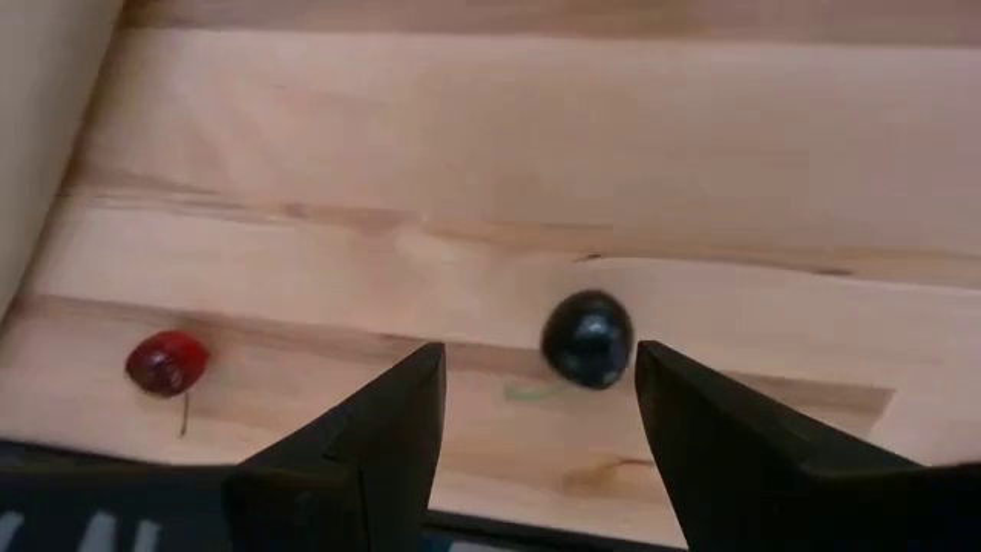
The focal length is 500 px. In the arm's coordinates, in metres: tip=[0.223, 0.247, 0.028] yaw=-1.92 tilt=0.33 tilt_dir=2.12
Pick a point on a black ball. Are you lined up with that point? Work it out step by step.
Black ball: at (587, 336)
Going straight down, the gripper lands at: (566, 267)
Error right in the image ≈ 0.008 m
Error up in the image ≈ -0.009 m
Image right, in the arm's axes = (cos(yaw), sin(yaw)) = (cos(-1.92), sin(-1.92)) = (-0.342, -0.940)
Image up, in the arm's axes = (-sin(yaw), cos(yaw)) = (0.940, -0.342)
Move = error right · image right + error up · image up = 0.008 · (-0.342, -0.940) + (-0.009) · (0.940, -0.342) = (-0.011, -0.004) m
Target = tip + move = (0.223, 0.247) + (-0.011, -0.004) = (0.212, 0.243) m
Length of the move = √((-0.011)² + (-0.004)²) = 0.012 m
Lined up (within 0.02 m)? 0.012 < 0.02, so yes
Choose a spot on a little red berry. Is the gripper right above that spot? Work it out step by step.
Little red berry: at (169, 359)
Going straight down, the gripper lands at: (566, 267)
Error right in the image ≈ -0.127 m
Error up in the image ≈ -0.039 m
Image right, in the arm's axes = (cos(yaw), sin(yaw)) = (cos(-1.92), sin(-1.92)) = (-0.342, -0.940)
Image up, in the arm's axes = (-sin(yaw), cos(yaw)) = (0.940, -0.342)
Move = error right · image right + error up · image up = -0.127 · (-0.342, -0.940) + (-0.039) · (0.940, -0.342) = (0.007, 0.133) m
Target = tip + move = (0.223, 0.247) + (0.007, 0.133) = (0.230, 0.380) m
Length of the move = √(0.007² + 0.133²) = 0.133 m
Lined up (within 0.02 m)? 0.133 ≥ 0.02, so no
